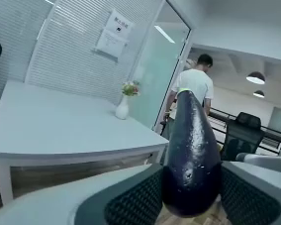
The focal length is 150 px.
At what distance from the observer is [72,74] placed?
1.56 metres

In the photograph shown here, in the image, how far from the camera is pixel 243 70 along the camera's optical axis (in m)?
4.58

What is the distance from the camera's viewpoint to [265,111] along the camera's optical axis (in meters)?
4.39

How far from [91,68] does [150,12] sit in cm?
109.8

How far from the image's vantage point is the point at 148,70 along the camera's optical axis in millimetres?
2278

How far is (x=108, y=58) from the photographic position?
1736mm

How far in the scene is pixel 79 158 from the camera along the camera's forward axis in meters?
0.71

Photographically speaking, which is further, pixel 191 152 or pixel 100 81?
pixel 100 81

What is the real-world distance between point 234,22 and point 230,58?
3224 millimetres

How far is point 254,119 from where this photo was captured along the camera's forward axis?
1.59m

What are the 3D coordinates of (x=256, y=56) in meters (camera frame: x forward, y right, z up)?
(1.732, 1.774, 0.875)

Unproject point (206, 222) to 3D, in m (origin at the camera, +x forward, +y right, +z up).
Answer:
(1.285, 0.569, -1.158)

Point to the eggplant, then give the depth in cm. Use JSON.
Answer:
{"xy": [190, 156], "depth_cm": 10.3}

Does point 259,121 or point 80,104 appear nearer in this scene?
point 80,104

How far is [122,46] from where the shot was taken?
177.1 centimetres

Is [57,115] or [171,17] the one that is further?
[171,17]

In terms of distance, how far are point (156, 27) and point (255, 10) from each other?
73.31 inches

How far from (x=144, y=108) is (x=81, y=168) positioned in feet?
4.23
